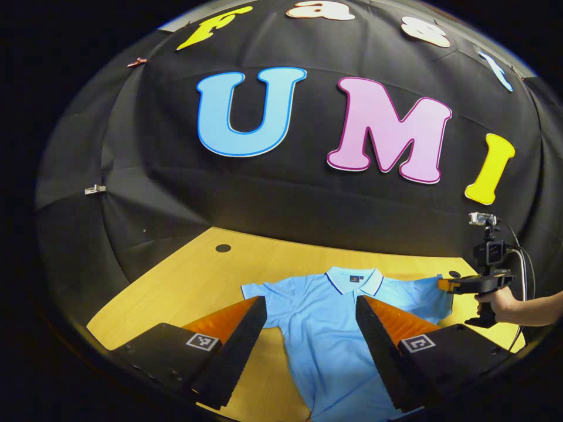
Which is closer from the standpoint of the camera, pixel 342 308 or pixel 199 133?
pixel 342 308

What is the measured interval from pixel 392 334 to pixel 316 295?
1.269 feet

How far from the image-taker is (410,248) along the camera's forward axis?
0.56 meters

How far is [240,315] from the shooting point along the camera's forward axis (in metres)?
0.12

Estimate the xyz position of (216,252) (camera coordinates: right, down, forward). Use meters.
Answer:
(-0.215, 0.148, 0.580)

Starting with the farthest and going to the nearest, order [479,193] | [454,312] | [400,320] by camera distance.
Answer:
[479,193] → [454,312] → [400,320]

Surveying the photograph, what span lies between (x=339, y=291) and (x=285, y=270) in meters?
0.17

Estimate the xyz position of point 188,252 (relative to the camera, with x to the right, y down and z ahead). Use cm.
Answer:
(-31.4, 15.1, 56.1)

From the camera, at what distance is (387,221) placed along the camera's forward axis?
1.706 feet

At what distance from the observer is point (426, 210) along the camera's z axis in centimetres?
46.5

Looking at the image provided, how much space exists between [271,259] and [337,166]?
1.190ft

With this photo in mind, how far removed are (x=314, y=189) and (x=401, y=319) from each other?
0.46 metres

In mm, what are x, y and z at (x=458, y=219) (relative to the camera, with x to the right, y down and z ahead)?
(604, 30, 443)

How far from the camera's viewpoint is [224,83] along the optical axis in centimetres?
40.9

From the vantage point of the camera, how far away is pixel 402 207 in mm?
482

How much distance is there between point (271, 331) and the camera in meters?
0.30

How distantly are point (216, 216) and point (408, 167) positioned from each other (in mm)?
667

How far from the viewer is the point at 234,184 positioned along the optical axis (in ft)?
1.86

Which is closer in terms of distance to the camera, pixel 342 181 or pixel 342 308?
pixel 342 308

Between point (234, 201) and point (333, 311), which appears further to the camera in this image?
point (234, 201)

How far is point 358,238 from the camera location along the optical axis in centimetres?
58.9

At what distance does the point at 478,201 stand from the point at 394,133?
44.1 cm

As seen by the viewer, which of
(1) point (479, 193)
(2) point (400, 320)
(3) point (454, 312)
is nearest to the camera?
(2) point (400, 320)
